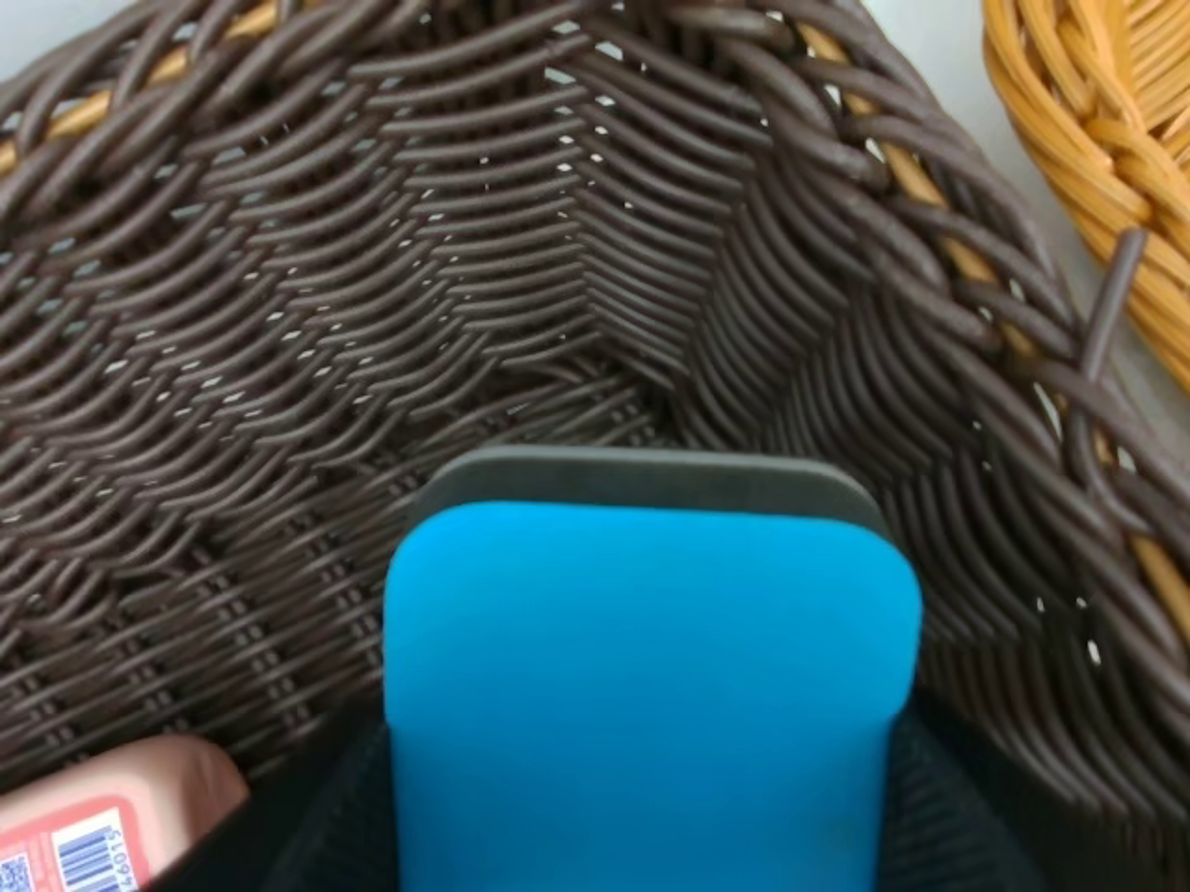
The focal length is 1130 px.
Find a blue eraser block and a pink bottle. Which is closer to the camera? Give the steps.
Blue eraser block: pixel (653, 705), depth ≈ 9.5 cm
Pink bottle: pixel (114, 816), depth ≈ 18.4 cm
Depths: 9.5 < 18.4
Closer to the camera: blue eraser block
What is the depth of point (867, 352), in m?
0.146
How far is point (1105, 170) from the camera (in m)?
0.154
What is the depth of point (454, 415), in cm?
21.8
